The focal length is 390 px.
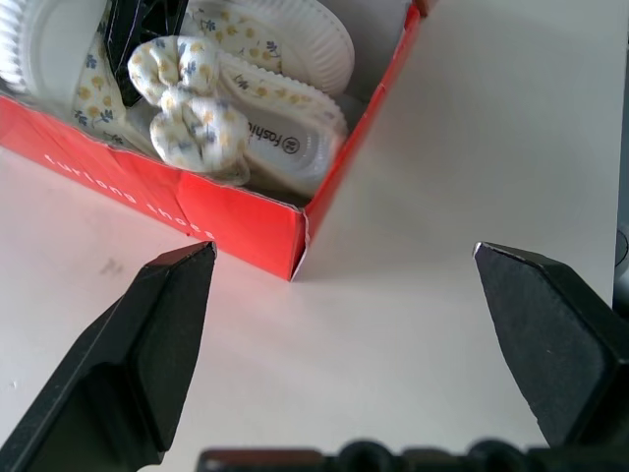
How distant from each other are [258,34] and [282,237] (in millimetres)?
115

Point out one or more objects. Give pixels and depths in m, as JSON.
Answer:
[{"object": "bow", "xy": [191, 118], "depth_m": 0.142}]

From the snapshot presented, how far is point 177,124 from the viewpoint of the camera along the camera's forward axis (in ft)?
0.46

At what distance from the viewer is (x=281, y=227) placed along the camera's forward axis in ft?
0.47

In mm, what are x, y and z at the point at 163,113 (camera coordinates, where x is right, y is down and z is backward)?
(-57, -47, -145)

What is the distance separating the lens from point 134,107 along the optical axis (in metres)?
0.18

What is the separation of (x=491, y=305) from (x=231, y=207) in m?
0.10

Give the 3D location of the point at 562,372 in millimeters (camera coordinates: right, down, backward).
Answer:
(44, 24, -68)

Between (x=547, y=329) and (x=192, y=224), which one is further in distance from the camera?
(x=192, y=224)

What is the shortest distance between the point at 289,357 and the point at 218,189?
94 mm

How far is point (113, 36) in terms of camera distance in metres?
0.17

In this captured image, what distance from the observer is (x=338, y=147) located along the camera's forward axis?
0.613ft

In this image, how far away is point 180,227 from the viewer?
0.678 feet

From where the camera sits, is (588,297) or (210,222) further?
(210,222)

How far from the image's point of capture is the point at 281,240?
6.22 inches

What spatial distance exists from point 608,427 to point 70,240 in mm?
232

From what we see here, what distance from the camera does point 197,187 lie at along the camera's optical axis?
14.6cm
